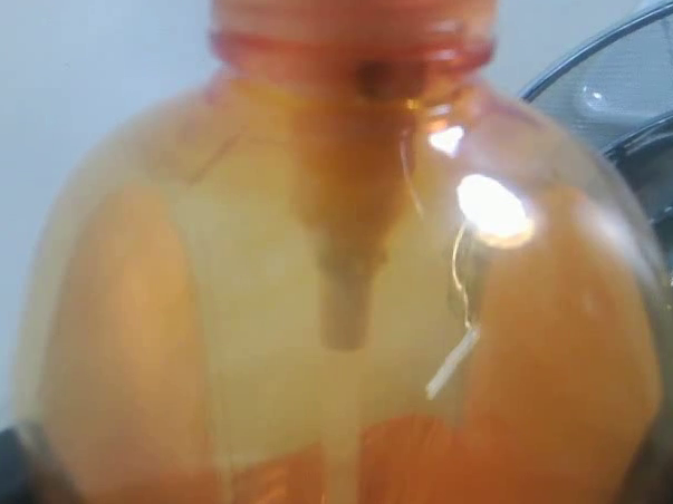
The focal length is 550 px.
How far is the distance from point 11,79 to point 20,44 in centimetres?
2.5

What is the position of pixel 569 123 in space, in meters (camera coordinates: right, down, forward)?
(0.104, -0.058, 0.245)

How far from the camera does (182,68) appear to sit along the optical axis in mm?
428

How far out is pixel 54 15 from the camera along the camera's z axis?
37.4 centimetres

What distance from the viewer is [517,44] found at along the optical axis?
1.346ft

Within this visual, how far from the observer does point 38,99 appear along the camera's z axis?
1.281 ft

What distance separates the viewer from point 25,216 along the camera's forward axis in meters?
0.41

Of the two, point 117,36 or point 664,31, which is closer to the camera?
point 664,31

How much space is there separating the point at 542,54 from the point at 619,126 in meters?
0.17

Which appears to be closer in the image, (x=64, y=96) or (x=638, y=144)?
(x=638, y=144)

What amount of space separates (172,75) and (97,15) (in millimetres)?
65

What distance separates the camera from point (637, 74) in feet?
0.79

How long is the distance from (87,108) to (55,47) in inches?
1.79

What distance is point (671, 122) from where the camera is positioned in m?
0.20

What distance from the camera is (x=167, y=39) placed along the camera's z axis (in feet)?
1.36

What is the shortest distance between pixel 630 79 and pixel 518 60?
0.17m

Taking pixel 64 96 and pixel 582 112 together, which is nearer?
pixel 582 112

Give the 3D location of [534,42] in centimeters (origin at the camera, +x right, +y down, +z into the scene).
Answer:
(14.5, -15.3, 40.1)

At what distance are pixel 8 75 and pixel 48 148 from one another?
2.14 inches

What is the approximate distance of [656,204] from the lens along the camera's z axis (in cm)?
20.9

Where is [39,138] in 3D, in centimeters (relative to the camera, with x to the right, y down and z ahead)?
(-21.4, -8.2, 39.7)
